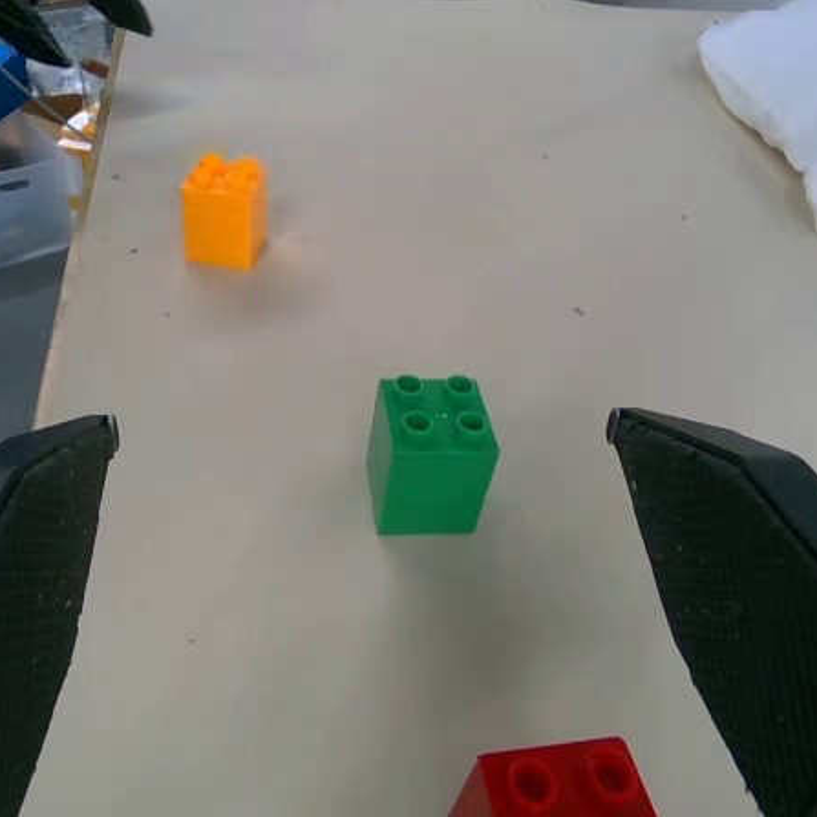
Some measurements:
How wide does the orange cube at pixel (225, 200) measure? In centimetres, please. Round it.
~4 centimetres.
